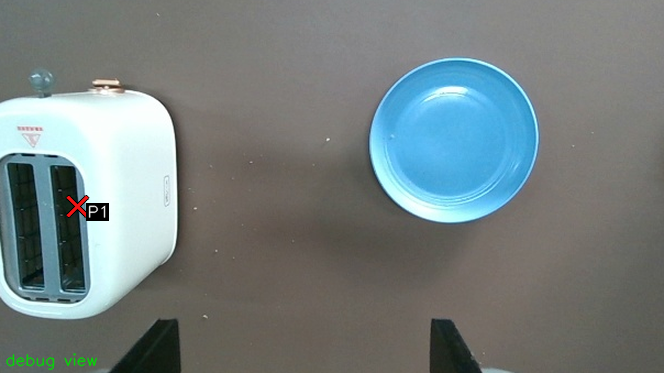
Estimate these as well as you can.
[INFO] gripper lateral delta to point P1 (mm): left by 253
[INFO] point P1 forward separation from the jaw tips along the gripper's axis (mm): 270
